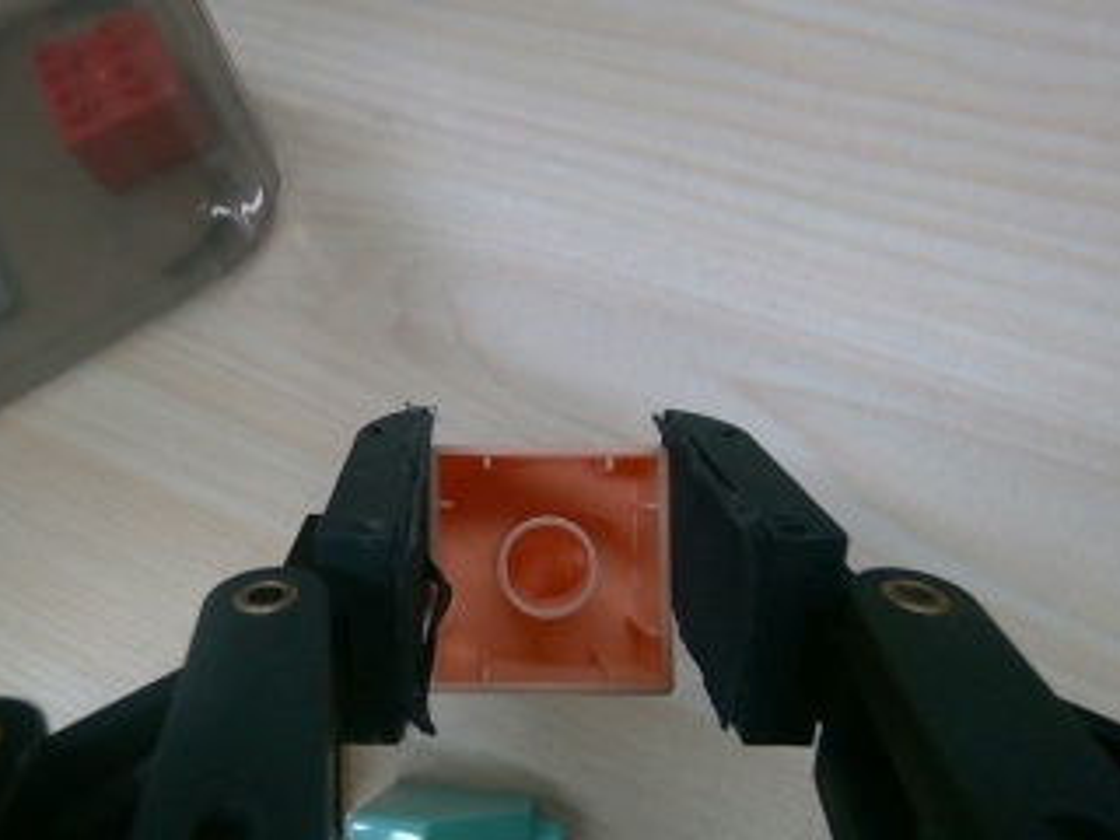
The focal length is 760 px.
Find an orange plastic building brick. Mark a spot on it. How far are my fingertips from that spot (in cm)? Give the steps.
Where the fingertips would meet: at (541, 464), depth ≈ 11.2 cm
Orange plastic building brick: at (547, 589), depth ≈ 9.3 cm
Forward = object depth − fingertip depth = 9.3 − 11.2 = -1.9 cm
Right of the fingertips ≈ -0.1 cm
Down from the fingertips ≈ 1.4 cm
Total distance = √(forward² + right² + down²) = √((-1.9)² + (-0.1)² + 1.4²) = 2.4 cm
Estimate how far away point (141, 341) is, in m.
0.191
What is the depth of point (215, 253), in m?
0.195
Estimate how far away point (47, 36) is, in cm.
22.3
